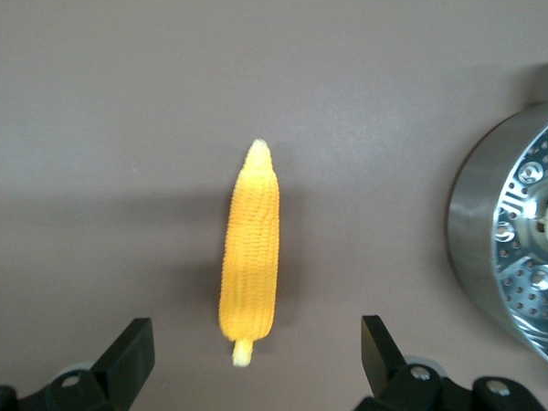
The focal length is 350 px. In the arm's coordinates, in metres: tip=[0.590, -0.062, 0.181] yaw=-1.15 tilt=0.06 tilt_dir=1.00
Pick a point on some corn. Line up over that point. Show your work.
Corn: at (250, 251)
Going straight down, the gripper lands at: (273, 251)
Error right in the image ≈ -0.019 m
Error up in the image ≈ 0.002 m
Image right, in the arm's axes = (cos(yaw), sin(yaw)) = (cos(-1.15), sin(-1.15)) = (0.408, -0.913)
Image up, in the arm's axes = (-sin(yaw), cos(yaw)) = (0.913, 0.408)
Move = error right * image right + error up * image up = -0.019 * (0.408, -0.913) + 0.002 * (0.913, 0.408) = (-0.006, 0.018) m
Goal = tip + move = (0.590, -0.062) + (-0.006, 0.018) = (0.584, -0.044) m
Distance to move = sqrt((-0.006)^2 + 0.018^2) = 0.019 m
Lined up already (within 0.02 m)? 0.019 < 0.02, so yes
